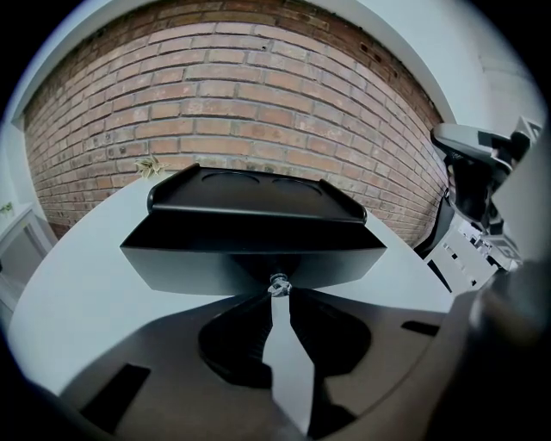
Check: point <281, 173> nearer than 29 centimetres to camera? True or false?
false

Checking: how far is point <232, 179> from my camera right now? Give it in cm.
About 19.4 centimetres from the camera.

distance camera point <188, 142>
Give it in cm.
32.2 centimetres or so.

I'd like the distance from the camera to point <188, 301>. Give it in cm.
Somewhere near 11.4 centimetres.

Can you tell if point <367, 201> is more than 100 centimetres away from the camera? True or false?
false

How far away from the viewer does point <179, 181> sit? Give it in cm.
Depth: 15.1 centimetres.

